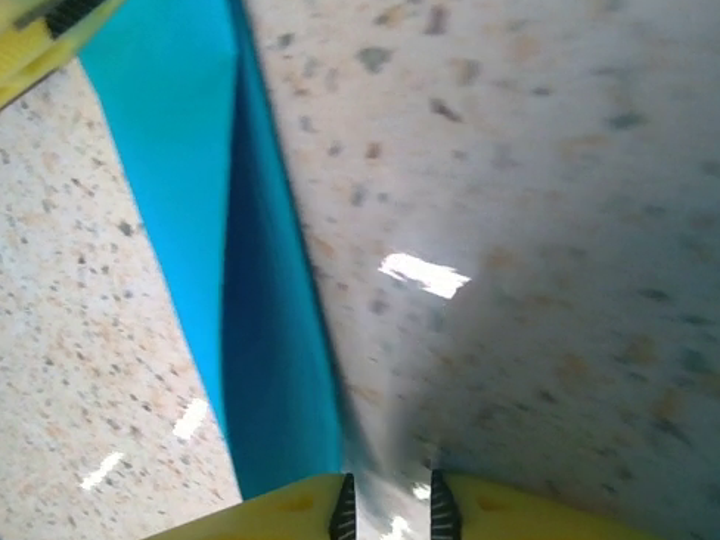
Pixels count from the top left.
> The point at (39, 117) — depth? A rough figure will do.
13cm
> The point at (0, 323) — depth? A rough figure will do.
18cm
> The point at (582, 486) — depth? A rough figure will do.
8cm
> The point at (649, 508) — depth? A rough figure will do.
7cm
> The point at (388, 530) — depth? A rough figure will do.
10cm
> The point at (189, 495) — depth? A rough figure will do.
14cm
